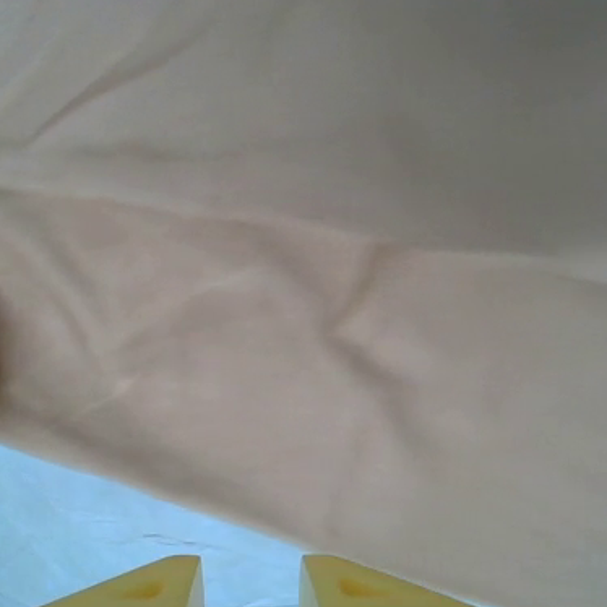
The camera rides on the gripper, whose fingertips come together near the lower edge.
the tan cloth near (x=344, y=281) left-right offset from the fingertips (meters; count left as positive)	-0.023
up-down alignment to the tan cloth near (x=344, y=281), tool frame (meters; positive means up)	0.021
the tan cloth near (x=344, y=281) depth value (meters)	0.147
